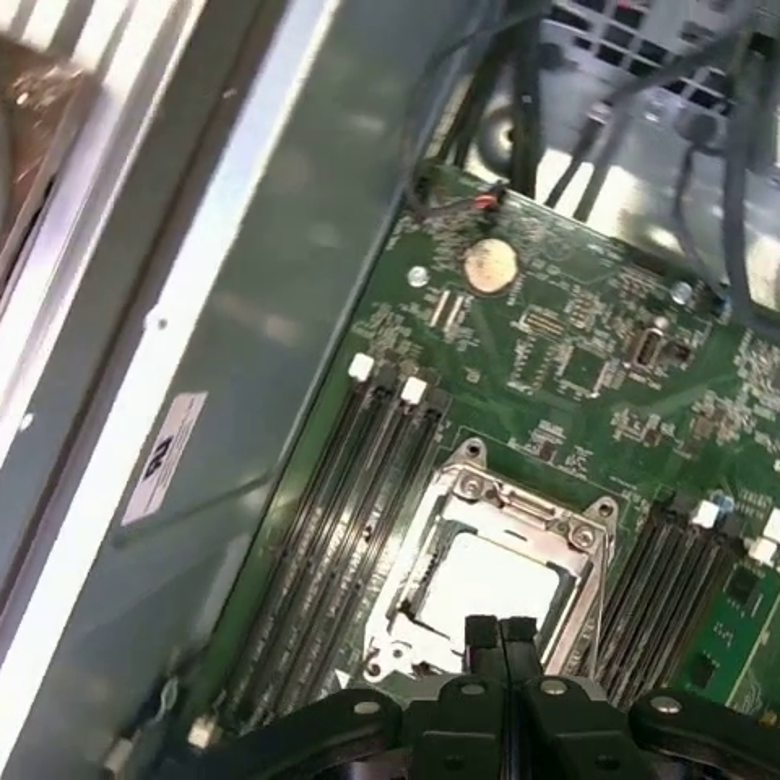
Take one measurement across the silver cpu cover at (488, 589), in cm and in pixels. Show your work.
Real size: about 7.5 cm
Endpoints: (401, 551), (580, 629)
Size in the image = sqrt((580 - 401)^2 + (629 - 551)^2) = 195 px
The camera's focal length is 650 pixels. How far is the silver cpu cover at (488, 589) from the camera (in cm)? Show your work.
Distance from the camera = focal length * real size / size in the image = 650 * 7.5 / 195 = 25.0 cm
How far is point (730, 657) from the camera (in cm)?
22.2
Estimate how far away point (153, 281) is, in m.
0.098
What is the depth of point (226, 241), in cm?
9.9
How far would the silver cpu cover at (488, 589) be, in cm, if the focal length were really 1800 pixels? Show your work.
Distance from the camera = focal length * real size / size in the image = 1800 * 7.5 / 195 = 69.2 cm
